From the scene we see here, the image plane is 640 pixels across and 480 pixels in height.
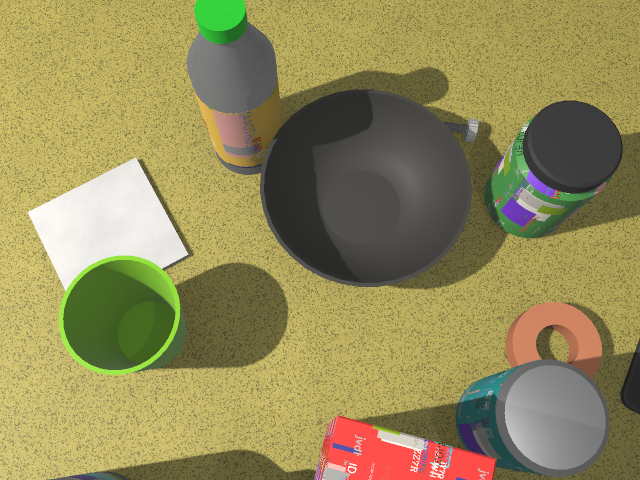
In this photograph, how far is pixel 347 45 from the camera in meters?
0.586

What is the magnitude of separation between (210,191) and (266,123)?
0.316ft

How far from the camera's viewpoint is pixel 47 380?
1.641ft

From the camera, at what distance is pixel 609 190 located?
1.800ft

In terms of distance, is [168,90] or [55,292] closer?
[55,292]

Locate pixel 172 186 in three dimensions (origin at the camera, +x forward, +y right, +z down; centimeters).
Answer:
(54.6, -12.3, -4.4)

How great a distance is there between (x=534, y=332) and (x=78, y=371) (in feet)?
1.140

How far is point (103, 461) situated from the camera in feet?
1.587

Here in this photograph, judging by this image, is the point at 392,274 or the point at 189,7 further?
the point at 189,7

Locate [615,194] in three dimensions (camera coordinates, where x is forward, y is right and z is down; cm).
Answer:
(54.8, 24.6, -3.8)

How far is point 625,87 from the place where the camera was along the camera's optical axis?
0.576 meters

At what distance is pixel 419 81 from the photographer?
576 mm

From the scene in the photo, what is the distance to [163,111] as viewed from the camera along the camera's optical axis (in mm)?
566

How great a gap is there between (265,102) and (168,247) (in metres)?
0.151

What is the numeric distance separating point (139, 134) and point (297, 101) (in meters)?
0.138

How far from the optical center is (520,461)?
0.374 meters
